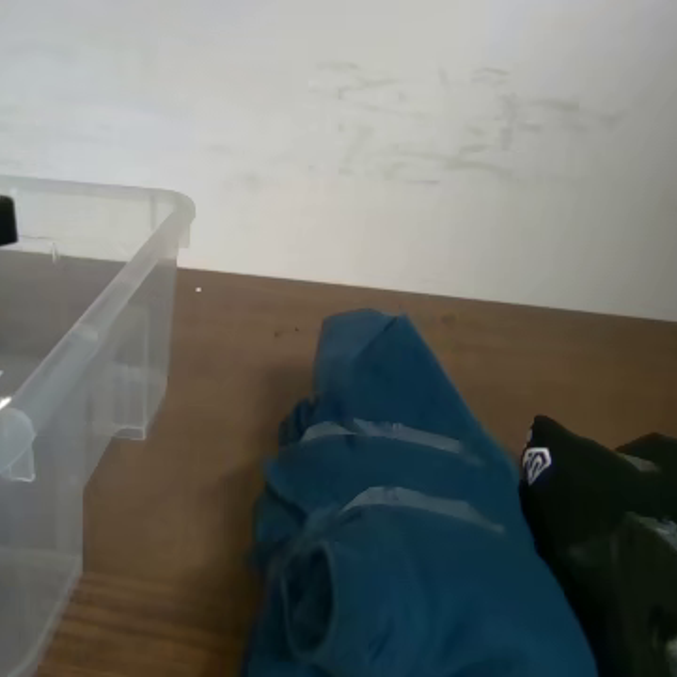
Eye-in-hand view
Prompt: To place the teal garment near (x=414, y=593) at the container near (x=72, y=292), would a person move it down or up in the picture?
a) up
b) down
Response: a

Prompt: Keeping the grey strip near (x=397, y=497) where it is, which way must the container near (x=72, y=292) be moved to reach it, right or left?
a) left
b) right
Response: b

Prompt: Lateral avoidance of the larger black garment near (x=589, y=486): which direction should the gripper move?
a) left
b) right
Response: a

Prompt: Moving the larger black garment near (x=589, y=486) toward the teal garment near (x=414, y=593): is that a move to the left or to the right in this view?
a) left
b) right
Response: a

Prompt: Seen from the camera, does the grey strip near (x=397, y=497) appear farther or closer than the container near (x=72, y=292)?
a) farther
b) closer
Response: b

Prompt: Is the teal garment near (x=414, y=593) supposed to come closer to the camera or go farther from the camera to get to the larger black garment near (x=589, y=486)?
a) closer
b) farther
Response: b

